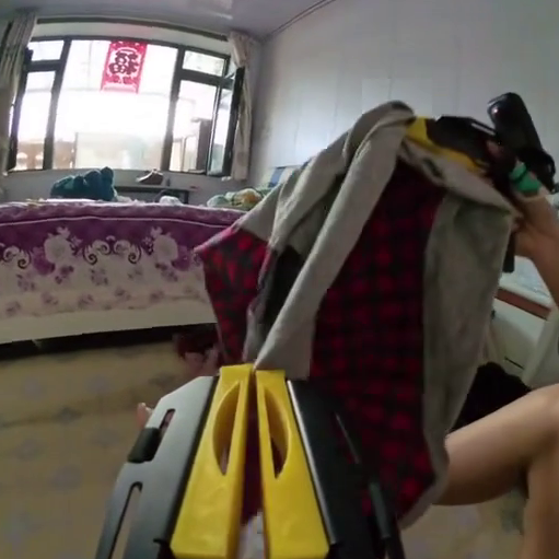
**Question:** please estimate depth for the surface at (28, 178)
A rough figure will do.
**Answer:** 2.69 metres

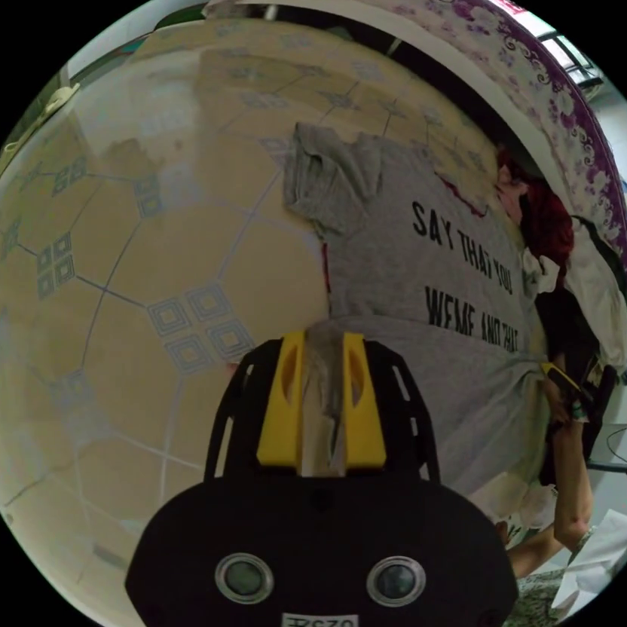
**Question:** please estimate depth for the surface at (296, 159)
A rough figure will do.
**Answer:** 0.22 metres

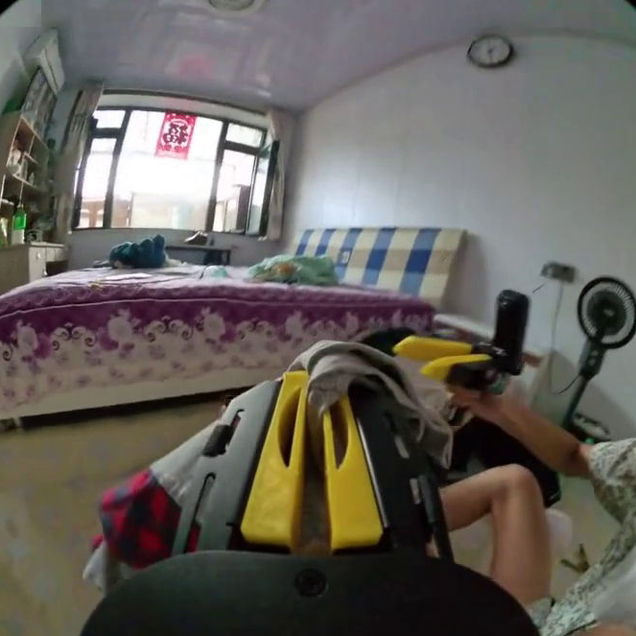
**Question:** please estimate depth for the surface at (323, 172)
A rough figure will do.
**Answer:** 3.04 metres

